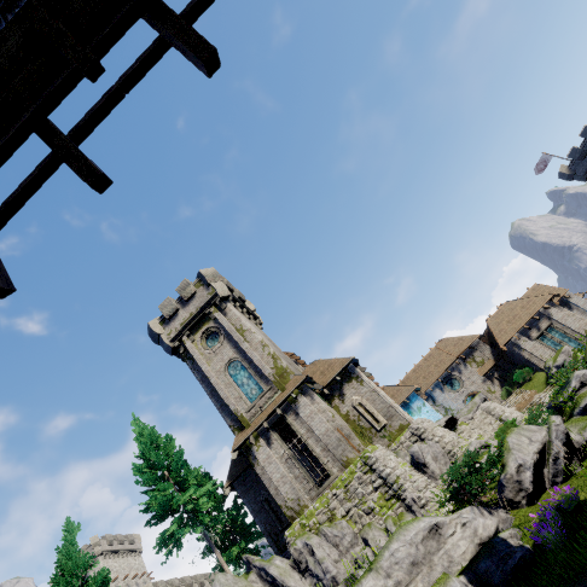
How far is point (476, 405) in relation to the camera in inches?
1157

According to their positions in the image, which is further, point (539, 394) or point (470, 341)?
point (470, 341)

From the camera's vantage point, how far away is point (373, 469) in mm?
20265

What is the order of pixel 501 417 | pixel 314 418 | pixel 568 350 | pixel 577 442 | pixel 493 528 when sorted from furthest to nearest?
1. pixel 568 350
2. pixel 501 417
3. pixel 314 418
4. pixel 577 442
5. pixel 493 528

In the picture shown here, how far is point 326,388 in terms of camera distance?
90.3 feet

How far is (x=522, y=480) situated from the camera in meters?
11.8

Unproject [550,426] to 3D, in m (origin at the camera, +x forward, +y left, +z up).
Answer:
(12.68, -8.00, -4.27)

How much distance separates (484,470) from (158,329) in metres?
26.5

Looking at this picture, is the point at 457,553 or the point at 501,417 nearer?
the point at 457,553

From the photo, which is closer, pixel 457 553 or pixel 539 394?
pixel 457 553

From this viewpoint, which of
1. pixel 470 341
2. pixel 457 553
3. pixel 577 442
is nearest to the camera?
pixel 457 553

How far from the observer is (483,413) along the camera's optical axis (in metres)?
28.7

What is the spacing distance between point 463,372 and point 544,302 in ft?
32.6

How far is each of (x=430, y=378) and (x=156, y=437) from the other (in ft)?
96.2

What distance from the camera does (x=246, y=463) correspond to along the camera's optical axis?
82.3 ft

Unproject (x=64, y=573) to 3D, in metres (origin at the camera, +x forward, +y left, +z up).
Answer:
(13.46, 8.73, -10.66)

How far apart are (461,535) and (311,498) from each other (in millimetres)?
12825

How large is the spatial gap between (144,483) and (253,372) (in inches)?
396

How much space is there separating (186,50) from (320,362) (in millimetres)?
27869

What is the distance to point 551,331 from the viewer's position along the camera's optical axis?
37733 millimetres

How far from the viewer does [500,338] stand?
38.9 metres

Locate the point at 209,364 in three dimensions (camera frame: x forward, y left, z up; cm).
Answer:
(2900, 658, -554)

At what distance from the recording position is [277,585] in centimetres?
1822
